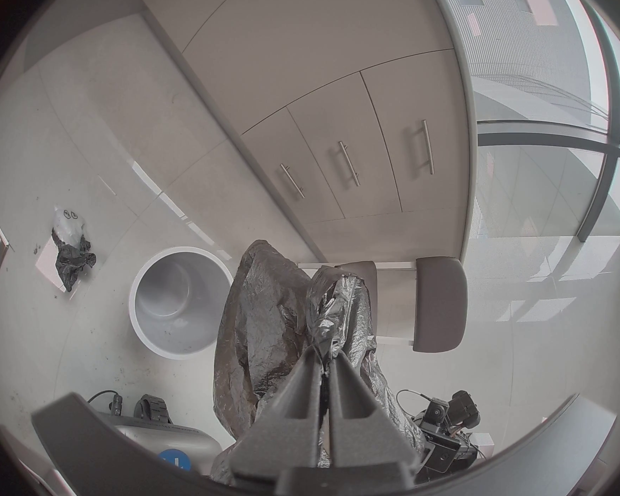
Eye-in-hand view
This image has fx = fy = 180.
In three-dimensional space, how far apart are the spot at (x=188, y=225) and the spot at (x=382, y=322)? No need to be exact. 47 in
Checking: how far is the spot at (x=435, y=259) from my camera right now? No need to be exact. 23 in
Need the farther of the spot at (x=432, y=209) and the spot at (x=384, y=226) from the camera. the spot at (x=384, y=226)
